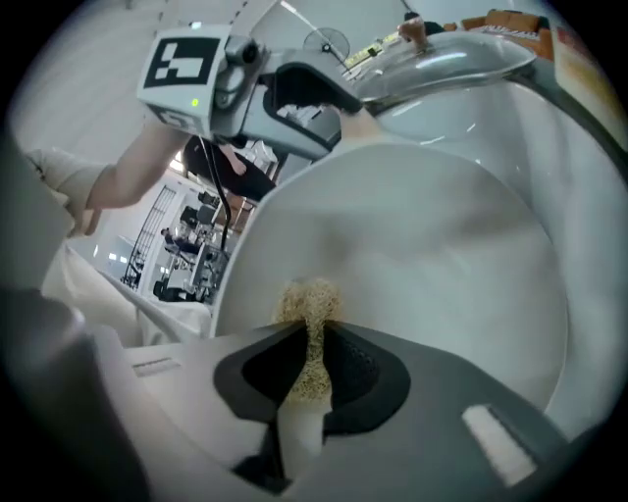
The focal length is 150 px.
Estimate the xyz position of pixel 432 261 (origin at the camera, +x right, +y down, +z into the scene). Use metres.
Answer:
(0.144, 0.015, 0.158)

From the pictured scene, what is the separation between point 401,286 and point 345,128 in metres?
0.19

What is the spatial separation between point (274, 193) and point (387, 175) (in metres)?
0.12

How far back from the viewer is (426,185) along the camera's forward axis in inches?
5.45

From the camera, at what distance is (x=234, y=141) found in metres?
0.11

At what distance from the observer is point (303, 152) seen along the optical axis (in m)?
0.13

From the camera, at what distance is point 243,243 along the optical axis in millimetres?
99

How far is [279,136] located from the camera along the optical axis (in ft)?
0.38

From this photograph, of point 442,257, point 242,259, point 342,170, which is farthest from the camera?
point 442,257

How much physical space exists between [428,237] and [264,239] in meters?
0.19

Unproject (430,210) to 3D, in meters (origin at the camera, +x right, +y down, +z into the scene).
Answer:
(0.138, -0.048, 0.152)

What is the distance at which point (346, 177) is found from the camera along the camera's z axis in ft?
0.44

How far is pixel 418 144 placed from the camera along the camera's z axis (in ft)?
0.38

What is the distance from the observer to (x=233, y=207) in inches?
113.72

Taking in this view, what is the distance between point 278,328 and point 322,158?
0.16m

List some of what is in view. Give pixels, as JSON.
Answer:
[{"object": "yellowish scrubbing sponge", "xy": [309, 304]}]

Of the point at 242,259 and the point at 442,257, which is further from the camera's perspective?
the point at 442,257
